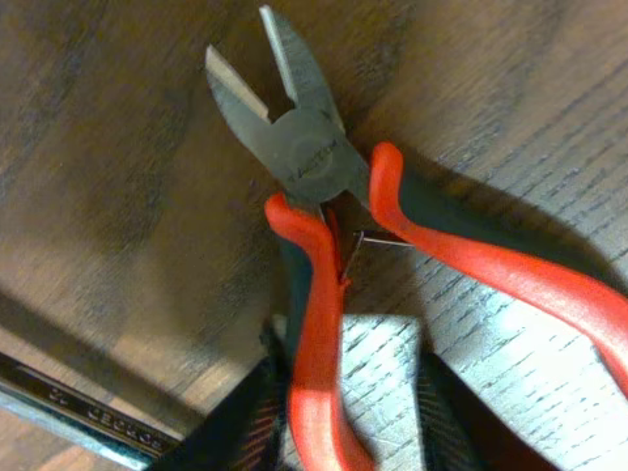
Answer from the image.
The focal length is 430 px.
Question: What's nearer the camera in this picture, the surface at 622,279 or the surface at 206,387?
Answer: surface at 622,279

